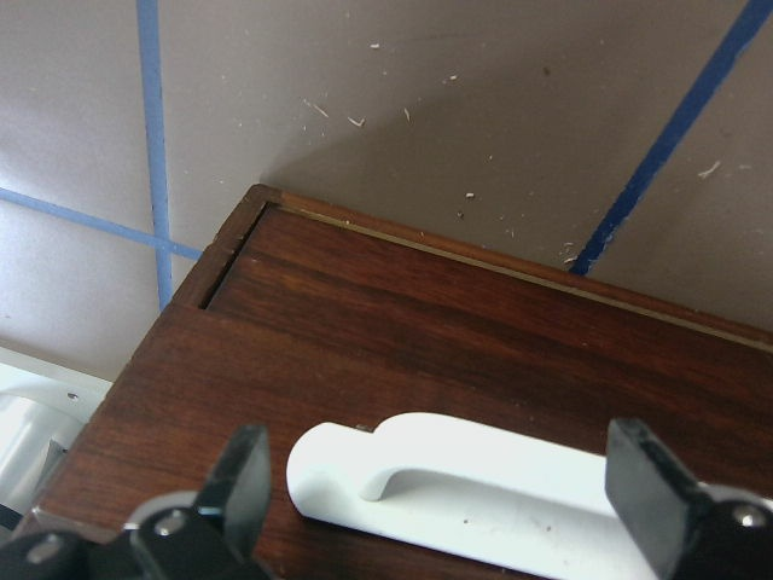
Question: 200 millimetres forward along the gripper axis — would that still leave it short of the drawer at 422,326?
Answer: no

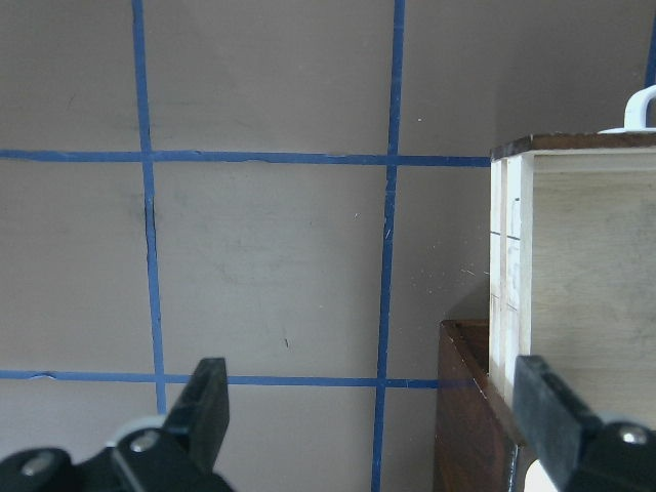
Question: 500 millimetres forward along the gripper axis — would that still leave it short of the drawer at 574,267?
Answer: no

